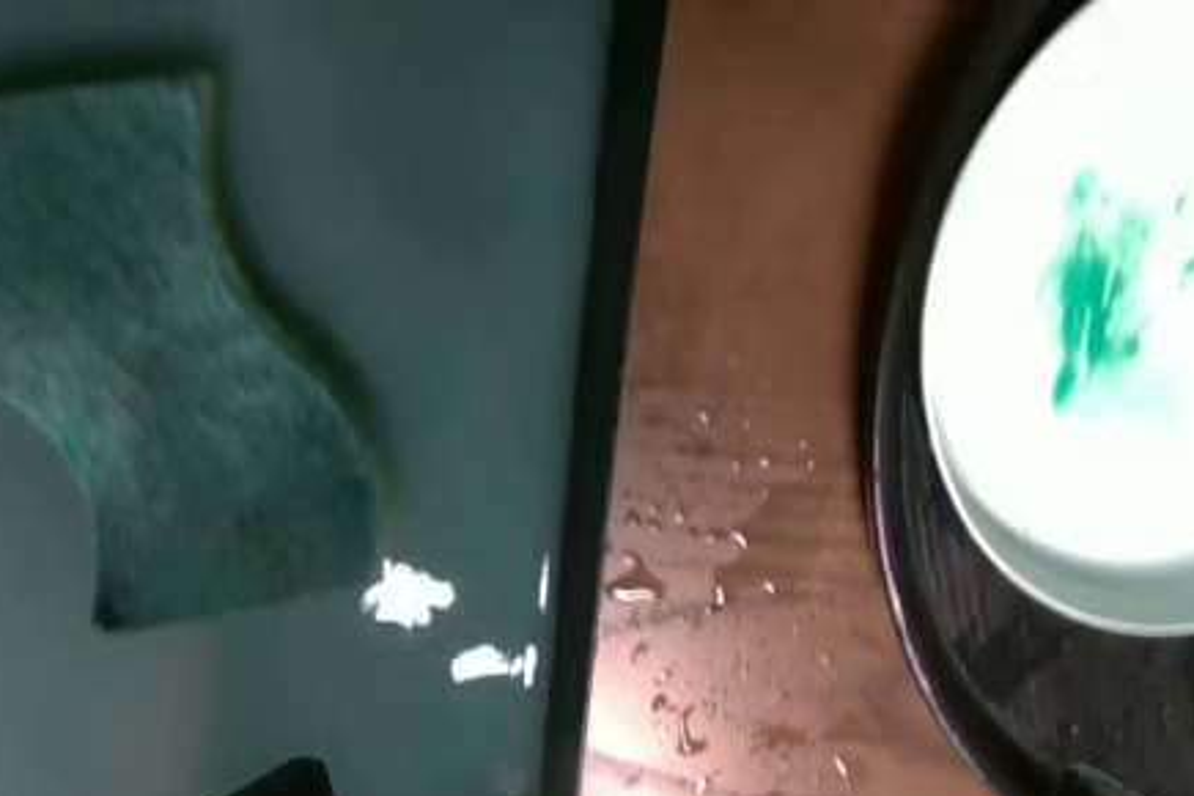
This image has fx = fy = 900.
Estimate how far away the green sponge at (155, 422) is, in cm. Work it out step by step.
Physical size ~ 11.1 cm
Edges: (7, 99), (240, 608)
Apparent size = sqrt((240 - 7)**2 + (608 - 99)**2) = 560 px
Depth = focal length * physical size / apparent size = 900 * 11.1 / 560 = 17.8 cm
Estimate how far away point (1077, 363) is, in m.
0.25
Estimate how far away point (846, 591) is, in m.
0.27
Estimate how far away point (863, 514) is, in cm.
26.1
